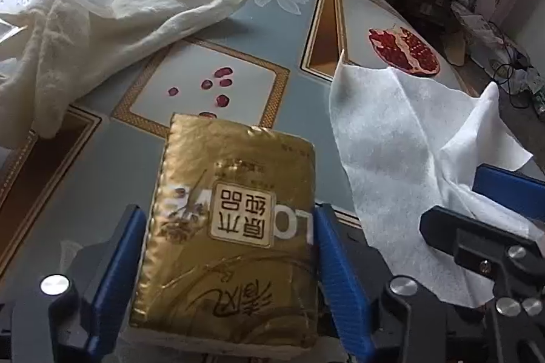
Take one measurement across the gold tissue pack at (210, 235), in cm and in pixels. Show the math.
Real size ≈ 4.8 cm
Edges: (148, 224), (315, 256)
Apparent size = √((315 - 148)² + (256 - 224)²) = 170 px
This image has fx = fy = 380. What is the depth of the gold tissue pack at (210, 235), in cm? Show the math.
Depth = focal length · real size / apparent size = 380 · 4.8 / 170 = 10.7 cm
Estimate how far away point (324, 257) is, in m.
0.100
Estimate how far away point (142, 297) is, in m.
0.087
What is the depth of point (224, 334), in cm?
8.5
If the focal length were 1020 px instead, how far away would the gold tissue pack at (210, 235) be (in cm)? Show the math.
Depth = focal length · real size / apparent size = 1020 · 4.8 / 170 = 28.8 cm
